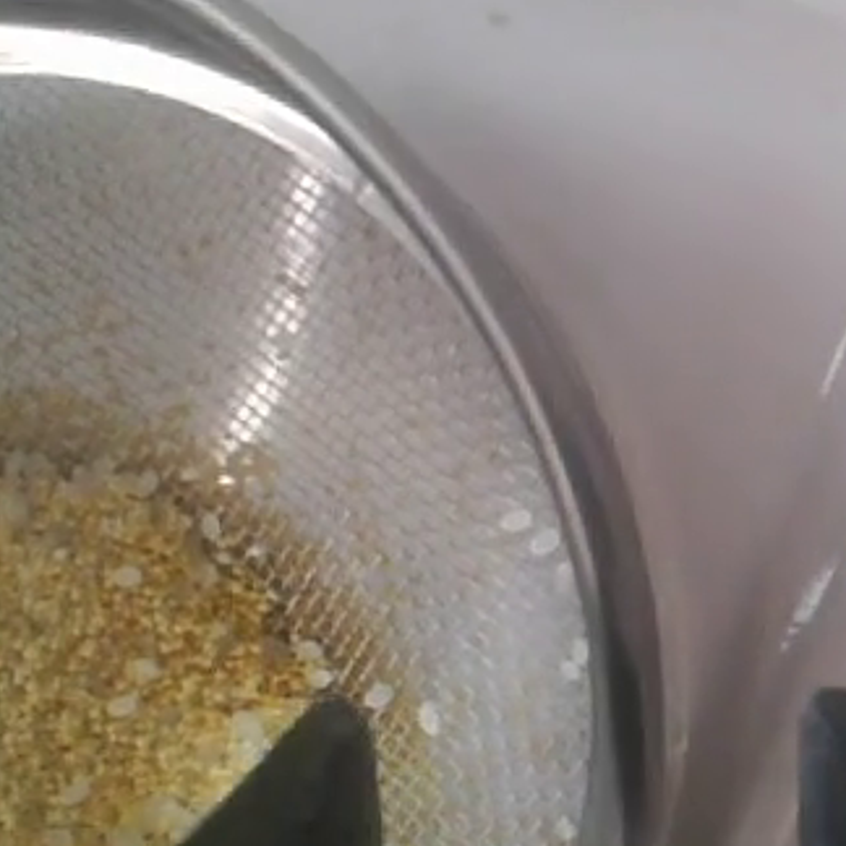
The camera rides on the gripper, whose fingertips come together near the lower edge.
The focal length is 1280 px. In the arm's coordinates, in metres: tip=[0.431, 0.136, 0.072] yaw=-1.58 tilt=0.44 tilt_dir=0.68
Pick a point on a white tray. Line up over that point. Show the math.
White tray: pixel (737, 155)
Going straight down, the gripper lands at: (692, 691)
Gap right in the image ≈ 0.004 m
Gap up in the image ≈ 0.075 m
Image right, in the arm's axes = (cos(yaw), sin(yaw)) = (cos(-1.58), sin(-1.58)) = (-0.009, -1.000)
Image up, in the arm's axes = (-sin(yaw), cos(yaw)) = (1.000, -0.009)
Move = gap right × image right + gap up × image up = 0.004 × (-0.009, -1.000) + 0.075 × (1.000, -0.009) = (0.075, -0.005) m
New position = tip + move = (0.431, 0.136) + (0.075, -0.005) = (0.506, 0.131) m
Length of the move = √(0.075² + (-0.005)²) = 0.075 m
Lined up to begin with (within 0.02 m)? 0.075 ≥ 0.02, so no
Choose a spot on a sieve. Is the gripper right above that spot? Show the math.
Sieve: pixel (53, 207)
Going straight down, the gripper lands at: (692, 691)
Gap right in the image ≈ -0.098 m
Gap up in the image ≈ 0.068 m
Image right, in the arm's axes = (cos(yaw), sin(yaw)) = (cos(-1.58), sin(-1.58)) = (-0.009, -1.000)
Image up, in the arm's axes = (-sin(yaw), cos(yaw)) = (1.000, -0.009)
Move = gap right × image right + gap up × image up = -0.098 × (-0.009, -1.000) + 0.068 × (1.000, -0.009) = (0.069, 0.097) m
New position = tip + move = (0.431, 0.136) + (0.069, 0.097) = (0.500, 0.233) m
Length of the move = √(0.069² + 0.097²) = 0.119 m
Lined up (within 0.02 m)? 0.119 ≥ 0.02, so no
